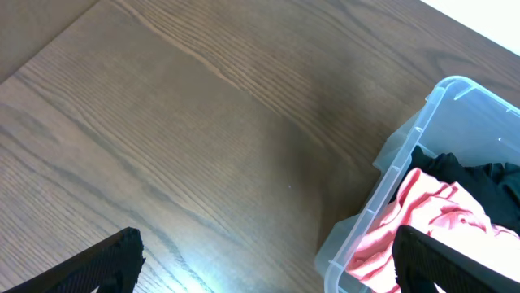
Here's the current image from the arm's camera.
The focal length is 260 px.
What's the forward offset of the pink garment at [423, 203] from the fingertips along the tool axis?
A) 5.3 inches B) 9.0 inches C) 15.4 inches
A
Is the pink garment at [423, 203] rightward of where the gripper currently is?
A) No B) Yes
B
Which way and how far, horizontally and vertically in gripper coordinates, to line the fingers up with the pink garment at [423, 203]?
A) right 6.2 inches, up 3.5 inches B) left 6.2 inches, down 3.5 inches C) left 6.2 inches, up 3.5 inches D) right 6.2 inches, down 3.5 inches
D
